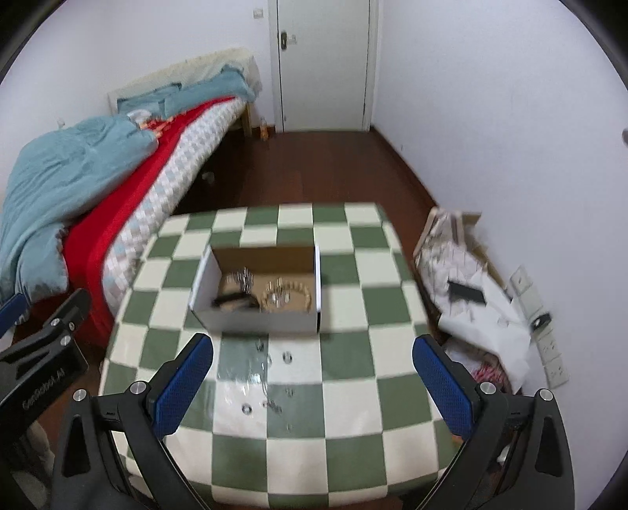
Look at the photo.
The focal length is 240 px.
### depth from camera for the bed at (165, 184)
I'd say 24.9 in.

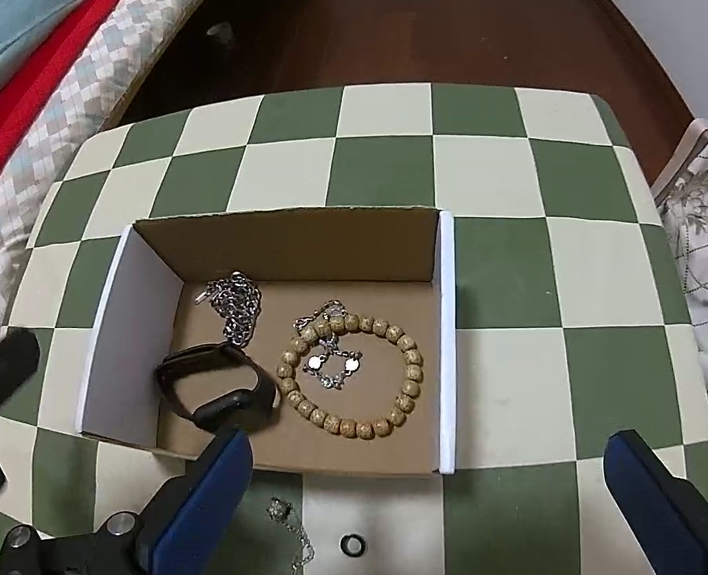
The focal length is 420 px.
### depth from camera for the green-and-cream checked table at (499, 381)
I'd say 8.5 in.

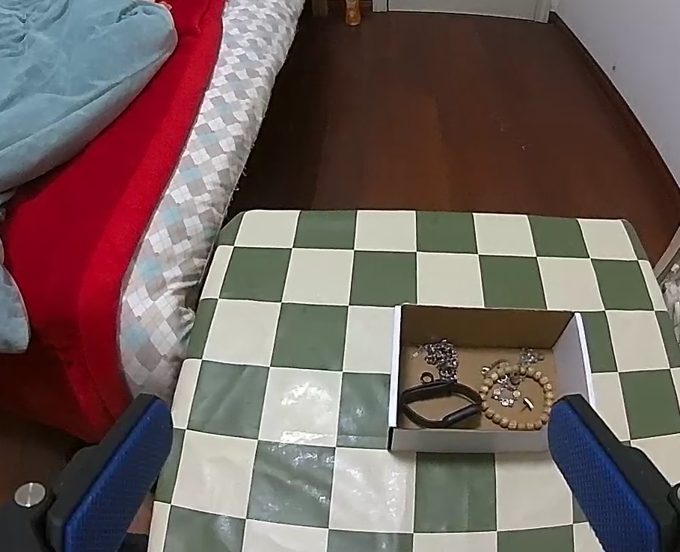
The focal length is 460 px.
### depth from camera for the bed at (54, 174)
I'd say 22.7 in.

